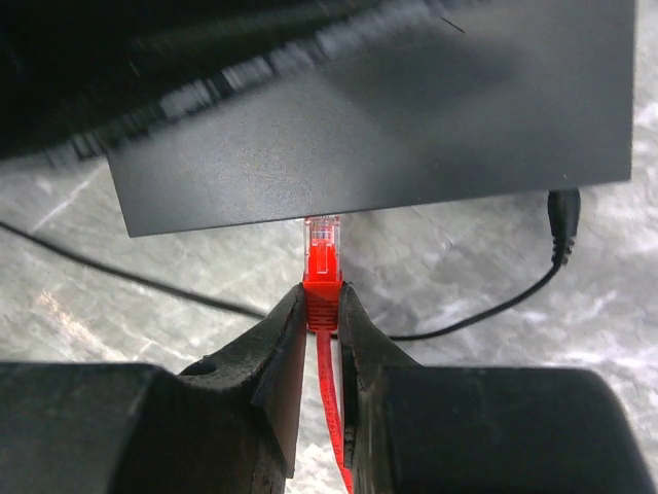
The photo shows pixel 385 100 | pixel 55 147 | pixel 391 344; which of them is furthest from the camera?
pixel 385 100

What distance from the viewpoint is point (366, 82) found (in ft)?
0.375

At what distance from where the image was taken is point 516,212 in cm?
13.9

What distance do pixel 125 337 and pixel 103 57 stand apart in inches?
6.74

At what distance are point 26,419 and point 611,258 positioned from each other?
0.159m

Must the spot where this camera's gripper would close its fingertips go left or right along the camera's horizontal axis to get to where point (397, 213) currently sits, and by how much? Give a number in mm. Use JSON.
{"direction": "right", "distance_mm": 27}

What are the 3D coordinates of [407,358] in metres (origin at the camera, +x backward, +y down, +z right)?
(-0.081, 0.023, 0.014)

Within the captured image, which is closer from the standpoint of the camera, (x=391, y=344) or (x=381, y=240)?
(x=391, y=344)

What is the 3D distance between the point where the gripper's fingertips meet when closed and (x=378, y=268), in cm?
2.4

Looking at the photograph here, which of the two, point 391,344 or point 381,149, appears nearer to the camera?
point 391,344

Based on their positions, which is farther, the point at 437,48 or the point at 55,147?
the point at 437,48

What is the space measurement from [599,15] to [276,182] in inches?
3.80

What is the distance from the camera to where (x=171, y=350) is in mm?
185

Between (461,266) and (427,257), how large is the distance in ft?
0.041

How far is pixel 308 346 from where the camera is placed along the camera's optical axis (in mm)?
169

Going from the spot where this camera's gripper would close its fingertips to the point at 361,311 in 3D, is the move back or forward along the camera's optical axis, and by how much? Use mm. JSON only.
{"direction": "back", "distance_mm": 34}

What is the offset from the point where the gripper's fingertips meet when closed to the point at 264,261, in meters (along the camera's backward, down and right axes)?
(-0.014, -0.012, -0.024)

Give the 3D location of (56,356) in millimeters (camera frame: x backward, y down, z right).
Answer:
(-200, 56, -141)

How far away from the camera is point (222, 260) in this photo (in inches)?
6.58

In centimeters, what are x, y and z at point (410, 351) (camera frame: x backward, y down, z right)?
(-16.1, 4.2, 3.0)

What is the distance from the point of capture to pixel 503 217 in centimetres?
14.1

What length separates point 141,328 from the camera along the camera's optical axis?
0.607 ft

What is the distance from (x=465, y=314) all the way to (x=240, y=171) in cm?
9.7

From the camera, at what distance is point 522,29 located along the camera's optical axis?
103mm

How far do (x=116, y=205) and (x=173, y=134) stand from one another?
61 mm

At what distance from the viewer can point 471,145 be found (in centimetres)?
11.3

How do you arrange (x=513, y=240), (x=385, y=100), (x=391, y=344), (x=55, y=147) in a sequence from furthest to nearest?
1. (x=513, y=240)
2. (x=385, y=100)
3. (x=391, y=344)
4. (x=55, y=147)
